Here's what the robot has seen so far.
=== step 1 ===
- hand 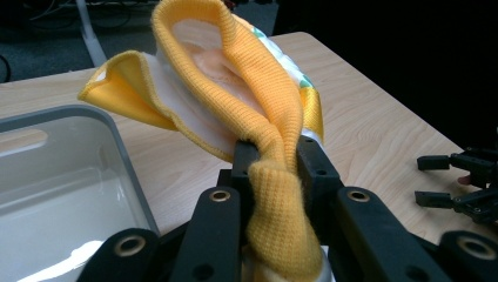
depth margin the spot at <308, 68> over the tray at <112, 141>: 284mm.
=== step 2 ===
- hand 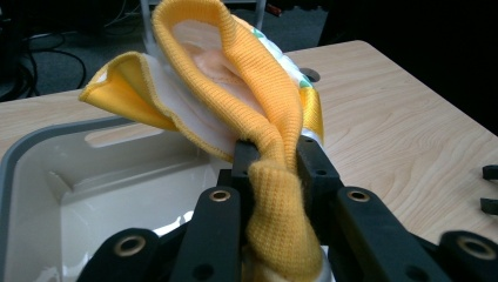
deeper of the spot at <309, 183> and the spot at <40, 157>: The spot at <40, 157>.
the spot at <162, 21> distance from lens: 107mm.
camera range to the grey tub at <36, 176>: 242mm.
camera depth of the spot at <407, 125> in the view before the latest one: 474mm.
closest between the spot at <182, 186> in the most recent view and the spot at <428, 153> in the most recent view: The spot at <182, 186> in the most recent view.
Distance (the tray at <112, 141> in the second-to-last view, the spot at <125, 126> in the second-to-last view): 105mm.
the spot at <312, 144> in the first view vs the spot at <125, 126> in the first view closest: The spot at <312, 144> in the first view.
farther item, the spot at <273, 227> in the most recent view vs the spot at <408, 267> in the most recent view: The spot at <273, 227> in the most recent view.
